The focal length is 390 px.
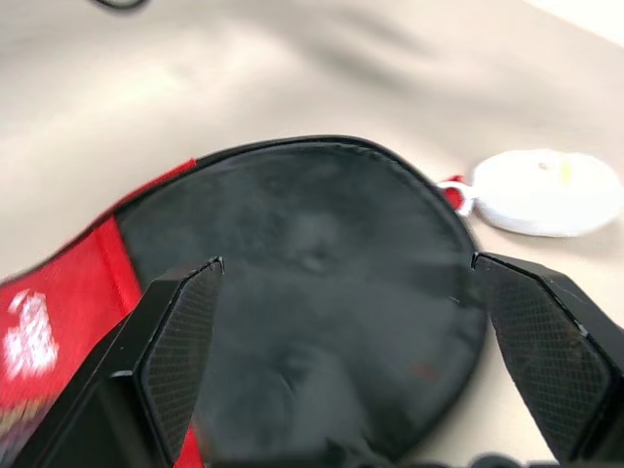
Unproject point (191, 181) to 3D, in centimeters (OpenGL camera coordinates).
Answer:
(-6.7, 3.0, -22.4)

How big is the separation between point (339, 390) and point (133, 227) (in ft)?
0.444

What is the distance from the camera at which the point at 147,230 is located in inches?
8.08

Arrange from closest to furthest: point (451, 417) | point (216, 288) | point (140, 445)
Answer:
point (140, 445) < point (216, 288) < point (451, 417)

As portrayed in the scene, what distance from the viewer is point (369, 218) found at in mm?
211

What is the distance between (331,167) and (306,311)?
0.293ft

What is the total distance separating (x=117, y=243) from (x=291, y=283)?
0.306ft

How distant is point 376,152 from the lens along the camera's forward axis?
0.757 ft

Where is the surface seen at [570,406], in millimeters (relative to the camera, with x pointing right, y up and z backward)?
(46, -30, -66)

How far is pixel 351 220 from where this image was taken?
0.689 feet

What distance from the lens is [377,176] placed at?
223 millimetres

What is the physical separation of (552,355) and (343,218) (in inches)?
5.71

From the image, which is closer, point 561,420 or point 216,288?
point 561,420

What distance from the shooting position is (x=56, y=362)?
0.525 feet

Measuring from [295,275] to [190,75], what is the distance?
0.216 metres

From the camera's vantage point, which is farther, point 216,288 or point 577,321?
point 216,288

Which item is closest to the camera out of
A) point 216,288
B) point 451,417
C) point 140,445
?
point 140,445

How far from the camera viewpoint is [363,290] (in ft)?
0.616

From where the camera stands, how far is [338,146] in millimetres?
233

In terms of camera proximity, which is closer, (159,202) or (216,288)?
(216,288)

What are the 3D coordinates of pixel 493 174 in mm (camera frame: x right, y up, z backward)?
(114, 36, -234)

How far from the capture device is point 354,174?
0.734ft

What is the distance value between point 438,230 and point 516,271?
12.4 centimetres
